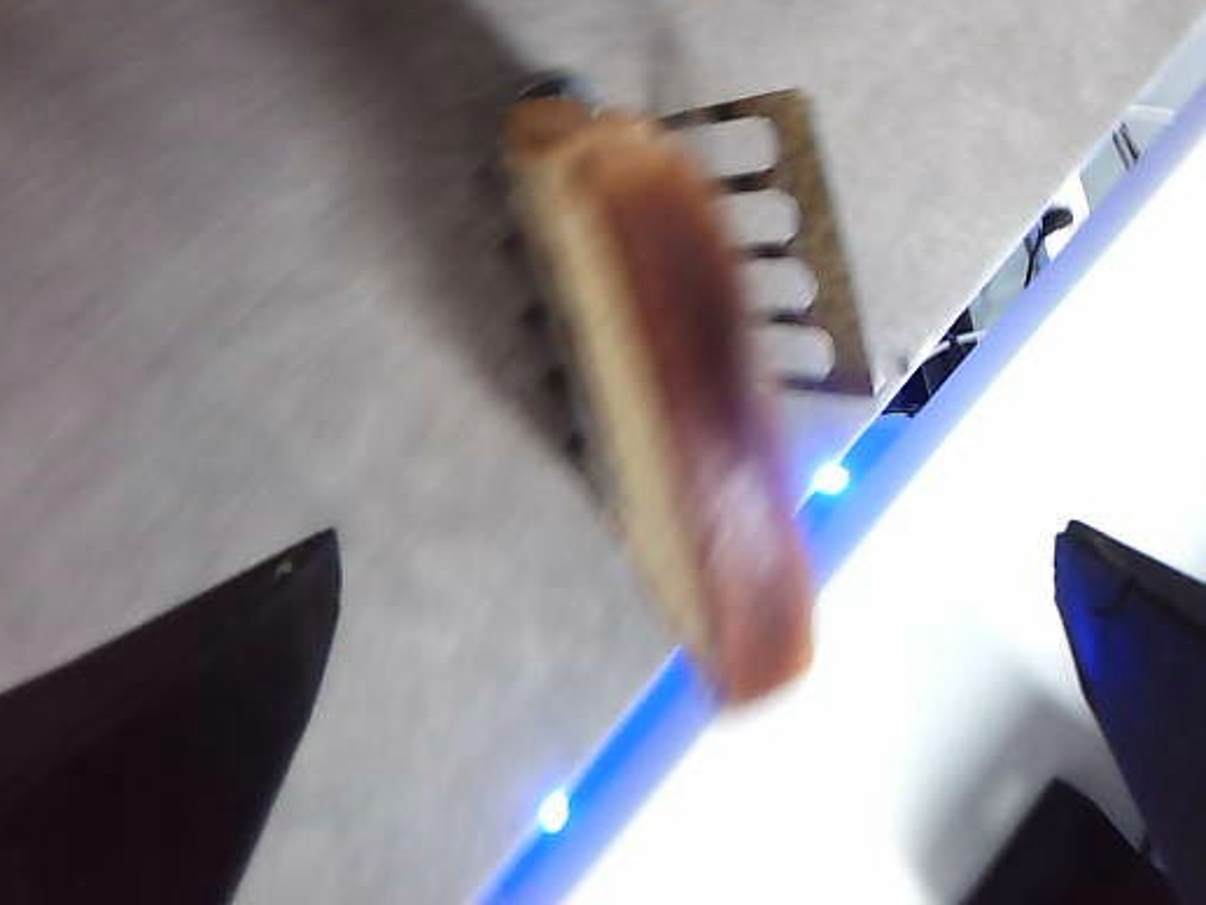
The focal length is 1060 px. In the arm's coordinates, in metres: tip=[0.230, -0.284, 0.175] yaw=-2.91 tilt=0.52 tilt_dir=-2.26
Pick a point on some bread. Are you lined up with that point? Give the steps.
Bread: at (661, 416)
Spot straight below the gripper: (438, 431)
Gap right in the picture ≈ 0.019 m
Gap up in the picture ≈ 0.015 m
Picture right, in the arm's axes = (cos(yaw), sin(yaw)) = (cos(-2.91), sin(-2.91)) = (-0.973, -0.230)
Picture up, in the arm's axes = (-sin(yaw), cos(yaw)) = (0.230, -0.973)
Move = gap right × picture right + gap up × picture up = 0.019 × (-0.973, -0.230) + 0.015 × (0.230, -0.973) = (-0.015, -0.019) m
Goal = tip + move = (0.230, -0.284) + (-0.015, -0.019) = (0.215, -0.303) m
Distance to move = √((-0.015)² + (-0.019)²) = 0.024 m
Lined up (within 0.02 m)? 0.024 ≥ 0.02, so no
